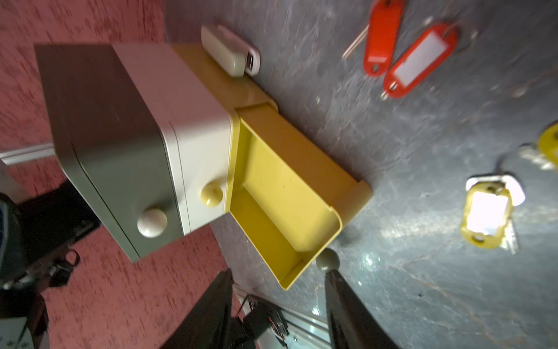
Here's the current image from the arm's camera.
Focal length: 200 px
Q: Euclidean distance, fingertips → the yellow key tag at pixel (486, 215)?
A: ~152 millimetres
